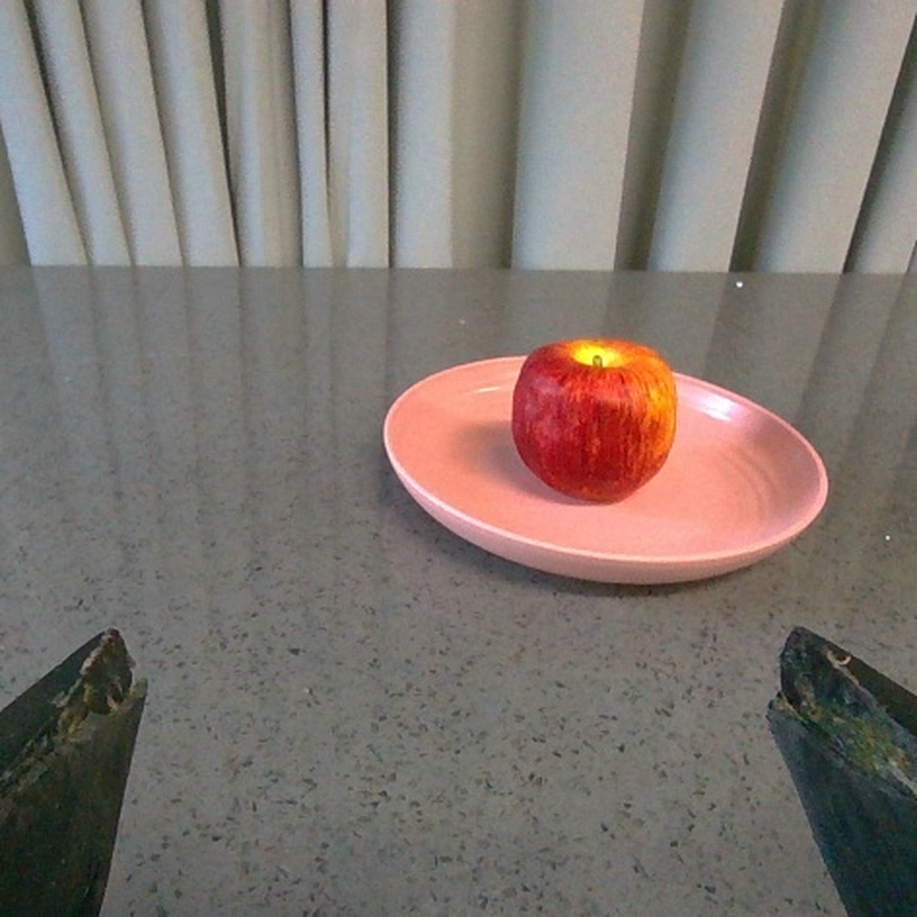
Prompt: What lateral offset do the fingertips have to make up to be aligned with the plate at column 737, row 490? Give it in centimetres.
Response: Right by 15.9 cm

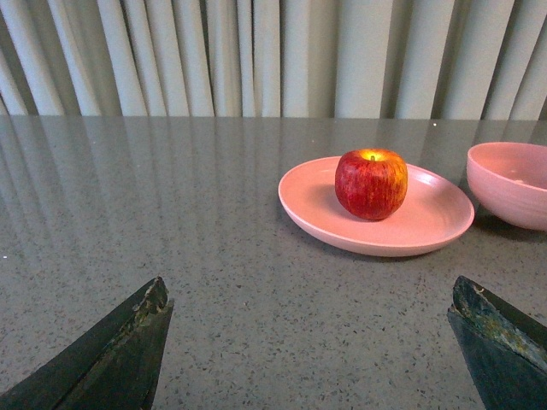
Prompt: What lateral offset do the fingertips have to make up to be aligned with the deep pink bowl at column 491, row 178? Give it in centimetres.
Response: Right by 18.9 cm

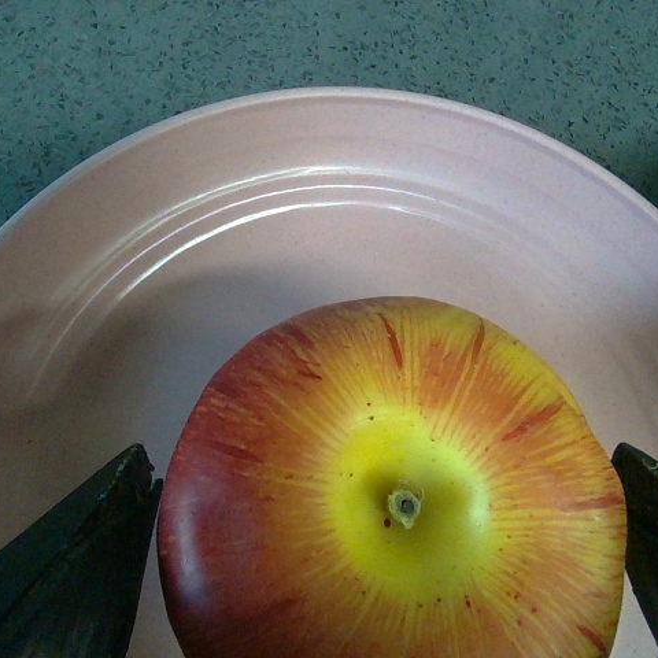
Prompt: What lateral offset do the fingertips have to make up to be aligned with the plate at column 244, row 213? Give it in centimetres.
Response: Left by 2.9 cm

